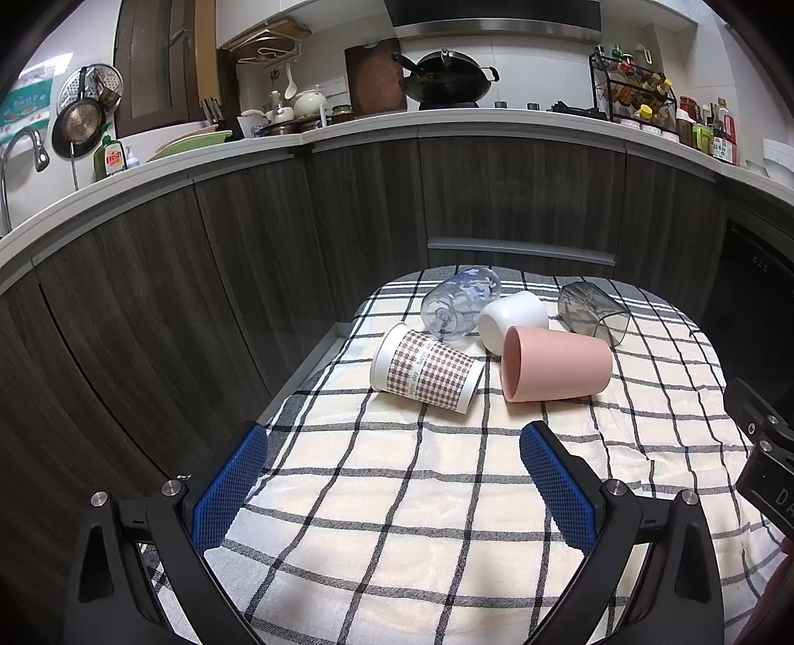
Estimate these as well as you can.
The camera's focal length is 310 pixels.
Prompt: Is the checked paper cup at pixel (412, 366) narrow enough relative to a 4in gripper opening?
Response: Yes.

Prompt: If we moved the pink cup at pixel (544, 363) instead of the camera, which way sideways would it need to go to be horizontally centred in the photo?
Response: left

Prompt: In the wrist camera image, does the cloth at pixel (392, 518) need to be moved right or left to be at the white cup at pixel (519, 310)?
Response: right

